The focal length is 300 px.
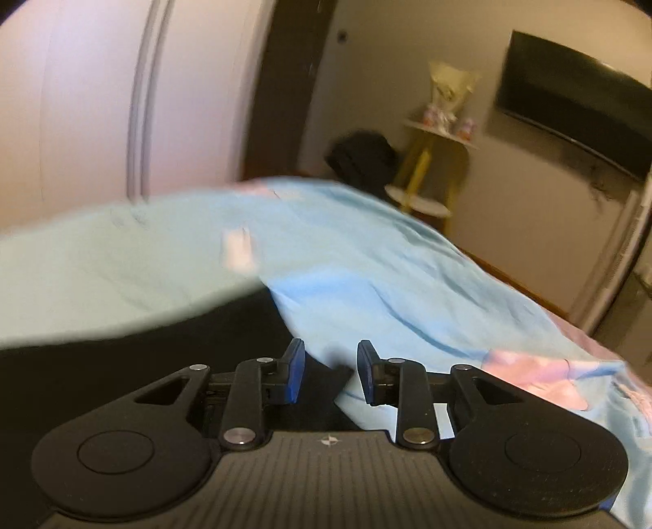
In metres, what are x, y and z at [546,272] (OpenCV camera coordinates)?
(1.234, -0.058, 1.430)

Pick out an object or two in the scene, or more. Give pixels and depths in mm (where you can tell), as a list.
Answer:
- bedspread (366,265)
- pants (122,358): 191 mm

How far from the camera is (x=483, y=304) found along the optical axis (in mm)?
330

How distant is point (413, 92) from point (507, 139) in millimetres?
673

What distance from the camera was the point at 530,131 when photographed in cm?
122.4

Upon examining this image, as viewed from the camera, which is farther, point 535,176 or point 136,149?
point 535,176

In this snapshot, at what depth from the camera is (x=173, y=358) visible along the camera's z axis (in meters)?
0.209

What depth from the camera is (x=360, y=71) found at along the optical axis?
1768 millimetres

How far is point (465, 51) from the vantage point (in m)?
1.276

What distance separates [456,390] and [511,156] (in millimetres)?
1742

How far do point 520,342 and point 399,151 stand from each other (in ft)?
5.845

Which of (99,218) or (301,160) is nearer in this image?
(99,218)

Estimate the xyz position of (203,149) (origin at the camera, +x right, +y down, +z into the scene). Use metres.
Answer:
(-0.534, -0.556, 1.100)

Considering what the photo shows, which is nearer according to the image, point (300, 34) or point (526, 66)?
point (526, 66)

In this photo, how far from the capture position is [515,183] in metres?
1.388

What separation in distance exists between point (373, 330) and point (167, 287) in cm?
21.0

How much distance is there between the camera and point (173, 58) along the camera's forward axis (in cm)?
74.2

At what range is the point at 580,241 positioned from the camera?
1.241m
